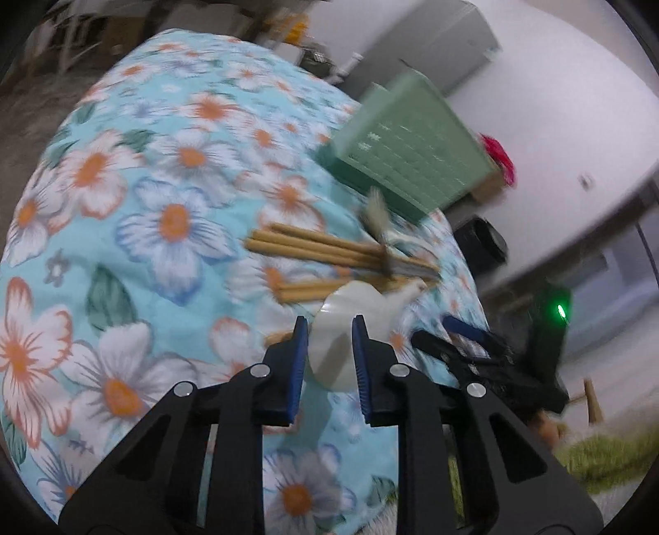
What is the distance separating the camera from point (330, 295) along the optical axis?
0.499ft

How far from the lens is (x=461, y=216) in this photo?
1.78 meters

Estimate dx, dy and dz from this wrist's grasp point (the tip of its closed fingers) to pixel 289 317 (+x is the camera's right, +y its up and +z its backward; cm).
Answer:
(-2.3, 0.3, -0.9)

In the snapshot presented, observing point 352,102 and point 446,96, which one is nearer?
point 352,102

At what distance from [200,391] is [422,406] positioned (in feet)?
0.24

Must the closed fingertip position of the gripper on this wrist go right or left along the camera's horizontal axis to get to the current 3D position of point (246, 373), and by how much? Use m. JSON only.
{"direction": "left", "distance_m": 0.028}

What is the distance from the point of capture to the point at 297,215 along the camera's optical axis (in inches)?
7.19

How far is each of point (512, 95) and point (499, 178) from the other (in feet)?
3.05

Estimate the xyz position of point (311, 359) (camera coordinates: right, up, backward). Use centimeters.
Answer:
(-1.1, -5.4, -13.2)

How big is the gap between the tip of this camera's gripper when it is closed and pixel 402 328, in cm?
10.0

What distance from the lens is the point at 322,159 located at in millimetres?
255

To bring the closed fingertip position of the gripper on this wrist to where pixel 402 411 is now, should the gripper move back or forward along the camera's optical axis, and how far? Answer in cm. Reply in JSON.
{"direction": "back", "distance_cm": 6.4}

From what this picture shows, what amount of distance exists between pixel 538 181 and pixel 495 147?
16.58 inches

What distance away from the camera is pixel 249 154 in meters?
0.17

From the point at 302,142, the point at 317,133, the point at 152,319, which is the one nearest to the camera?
the point at 152,319

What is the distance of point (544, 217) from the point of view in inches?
49.59

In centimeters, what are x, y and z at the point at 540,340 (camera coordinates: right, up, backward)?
(16.8, -6.3, -14.3)

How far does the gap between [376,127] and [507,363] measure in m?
0.25

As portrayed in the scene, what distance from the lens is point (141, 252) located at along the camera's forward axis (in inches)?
3.67

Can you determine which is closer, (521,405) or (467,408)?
(467,408)

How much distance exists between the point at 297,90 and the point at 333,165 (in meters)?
0.17

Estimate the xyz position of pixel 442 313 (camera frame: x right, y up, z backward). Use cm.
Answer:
(13.4, -6.2, -27.8)

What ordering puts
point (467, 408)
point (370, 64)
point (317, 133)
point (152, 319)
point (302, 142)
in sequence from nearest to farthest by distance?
point (467, 408) → point (152, 319) → point (302, 142) → point (317, 133) → point (370, 64)

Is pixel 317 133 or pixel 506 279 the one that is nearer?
pixel 317 133

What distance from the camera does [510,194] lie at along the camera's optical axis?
4.805ft

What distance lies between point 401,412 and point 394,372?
1.5 centimetres

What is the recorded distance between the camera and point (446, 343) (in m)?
0.19
